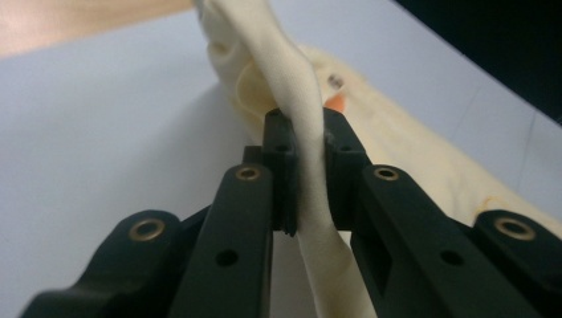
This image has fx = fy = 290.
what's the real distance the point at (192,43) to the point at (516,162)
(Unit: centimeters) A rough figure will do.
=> 41 centimetres
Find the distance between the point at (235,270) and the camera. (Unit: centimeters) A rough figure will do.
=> 5 centimetres
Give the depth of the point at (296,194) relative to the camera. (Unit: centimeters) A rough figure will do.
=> 10 centimetres
